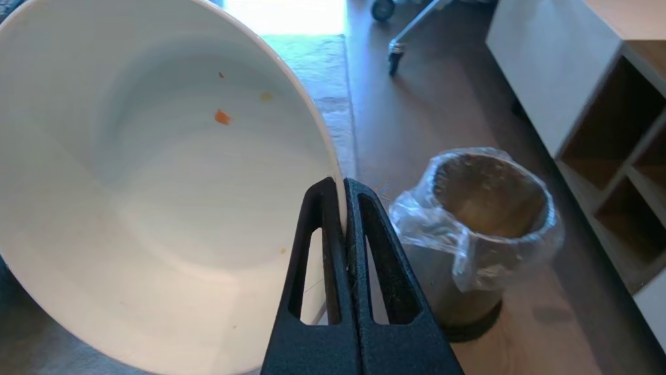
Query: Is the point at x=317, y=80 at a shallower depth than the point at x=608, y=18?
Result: no
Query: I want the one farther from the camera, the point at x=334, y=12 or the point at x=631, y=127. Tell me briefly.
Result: the point at x=334, y=12
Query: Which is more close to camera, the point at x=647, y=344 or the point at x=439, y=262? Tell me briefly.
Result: It's the point at x=439, y=262.
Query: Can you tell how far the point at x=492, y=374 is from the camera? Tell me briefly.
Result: The point at x=492, y=374 sits about 77.9cm away.
